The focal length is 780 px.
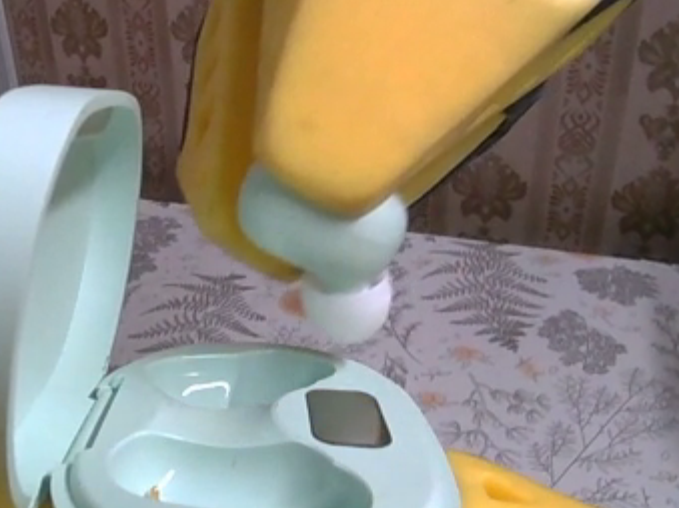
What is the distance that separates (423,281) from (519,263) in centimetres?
8.7

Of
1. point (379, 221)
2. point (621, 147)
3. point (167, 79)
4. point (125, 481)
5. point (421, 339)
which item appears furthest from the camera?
point (167, 79)

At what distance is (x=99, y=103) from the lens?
7.1cm

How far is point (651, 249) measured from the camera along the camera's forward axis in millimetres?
745

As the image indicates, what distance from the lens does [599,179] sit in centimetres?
72.4

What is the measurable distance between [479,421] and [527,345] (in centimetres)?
9.3

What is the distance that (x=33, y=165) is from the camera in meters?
0.057

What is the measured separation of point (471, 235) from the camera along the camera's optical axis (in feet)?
2.572

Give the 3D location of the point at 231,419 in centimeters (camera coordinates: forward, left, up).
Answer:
(8.4, 1.2, -1.8)

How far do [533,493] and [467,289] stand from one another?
0.570 m

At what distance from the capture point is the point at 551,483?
1.546ft

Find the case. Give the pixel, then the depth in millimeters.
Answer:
(261, 507), 77 millimeters

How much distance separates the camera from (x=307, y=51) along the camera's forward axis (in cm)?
8.6

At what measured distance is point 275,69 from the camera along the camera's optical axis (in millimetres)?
88

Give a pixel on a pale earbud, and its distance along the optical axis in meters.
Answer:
[335,273], 0.096 meters

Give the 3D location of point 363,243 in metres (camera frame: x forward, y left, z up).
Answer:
(0.094, -0.003, 0.001)

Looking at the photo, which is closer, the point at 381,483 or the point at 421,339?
the point at 381,483

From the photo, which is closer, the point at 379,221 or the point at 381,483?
the point at 381,483

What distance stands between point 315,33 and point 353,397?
0.042 meters
